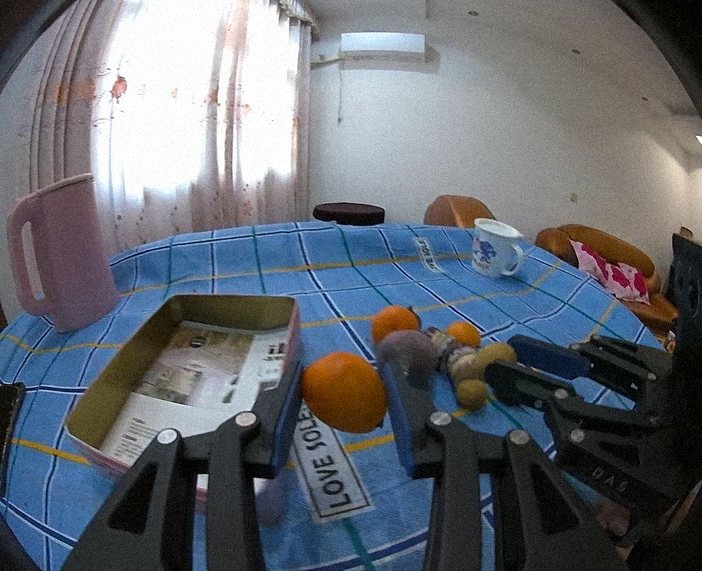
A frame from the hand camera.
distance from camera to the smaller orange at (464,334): 25 cm
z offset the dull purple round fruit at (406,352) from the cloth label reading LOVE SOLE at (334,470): 5 cm
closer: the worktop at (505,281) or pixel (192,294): pixel (192,294)
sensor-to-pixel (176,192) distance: 102 cm
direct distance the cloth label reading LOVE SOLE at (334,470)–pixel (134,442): 15 cm
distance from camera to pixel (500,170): 206 cm
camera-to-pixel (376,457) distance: 16 cm
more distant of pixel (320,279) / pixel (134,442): pixel (320,279)
